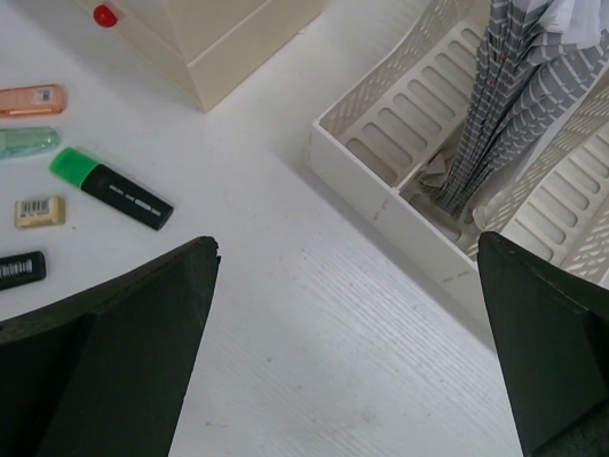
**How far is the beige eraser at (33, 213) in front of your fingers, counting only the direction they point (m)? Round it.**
around 0.14 m

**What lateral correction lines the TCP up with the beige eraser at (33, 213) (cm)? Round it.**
left by 26 cm

